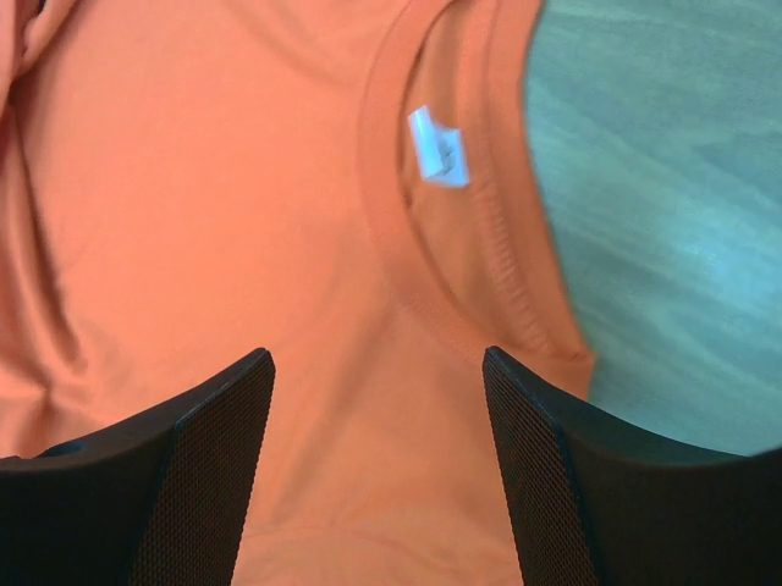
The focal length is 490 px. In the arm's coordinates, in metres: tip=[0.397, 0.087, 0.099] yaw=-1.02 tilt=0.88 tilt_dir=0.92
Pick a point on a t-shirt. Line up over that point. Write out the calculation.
T-shirt: pixel (218, 194)
Going straight down, the gripper lands at: (453, 326)
Offset right in the picture ≈ -0.139 m
Offset up in the picture ≈ 0.069 m
Picture right, in the arm's axes = (cos(yaw), sin(yaw)) = (cos(-1.02), sin(-1.02)) = (0.523, -0.852)
Picture up, in the arm's axes = (-sin(yaw), cos(yaw)) = (0.852, 0.523)
Move = offset right × picture right + offset up × picture up = -0.139 × (0.523, -0.852) + 0.069 × (0.852, 0.523) = (-0.014, 0.155) m
Goal = tip + move = (0.397, 0.087) + (-0.014, 0.155) = (0.383, 0.242) m
Distance to move = √((-0.014)² + 0.155²) = 0.156 m
Lined up before the move (within 0.02 m)? 0.156 ≥ 0.02, so no
